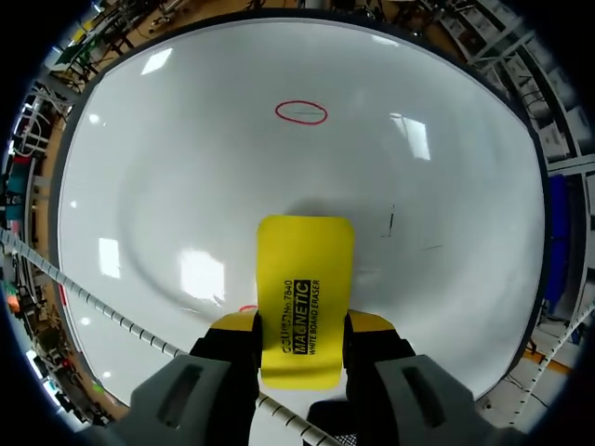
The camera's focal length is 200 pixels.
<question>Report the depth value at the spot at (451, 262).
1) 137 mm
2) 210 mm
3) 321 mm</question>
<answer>1)</answer>
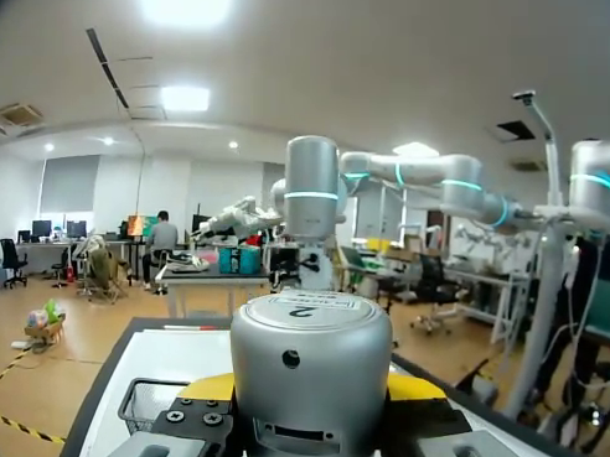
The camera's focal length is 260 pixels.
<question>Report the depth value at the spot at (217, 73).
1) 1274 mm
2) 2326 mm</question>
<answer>2)</answer>
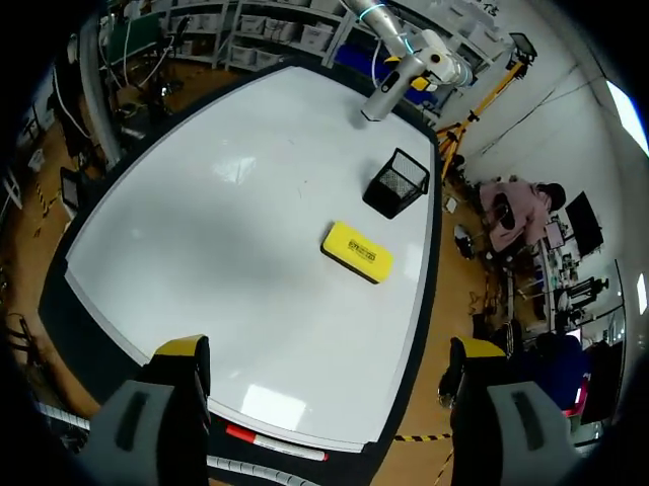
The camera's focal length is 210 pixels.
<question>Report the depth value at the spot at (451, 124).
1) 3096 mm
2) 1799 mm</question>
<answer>2)</answer>
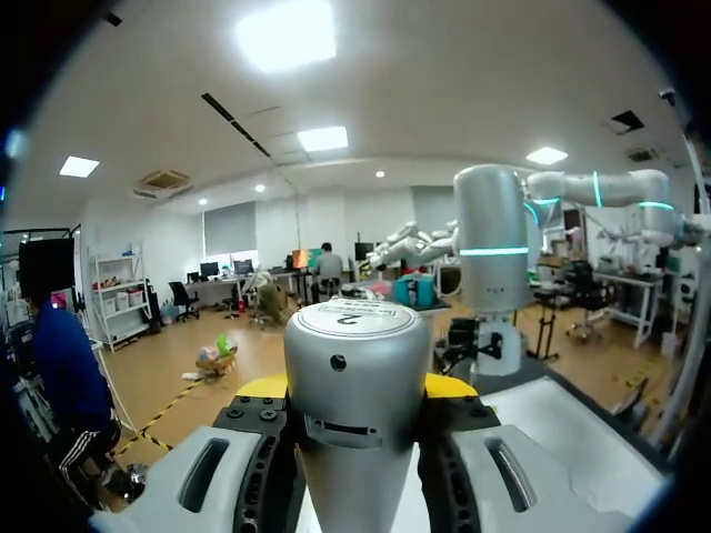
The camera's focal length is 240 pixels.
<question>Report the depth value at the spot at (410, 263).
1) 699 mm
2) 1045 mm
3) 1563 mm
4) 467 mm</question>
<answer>3)</answer>
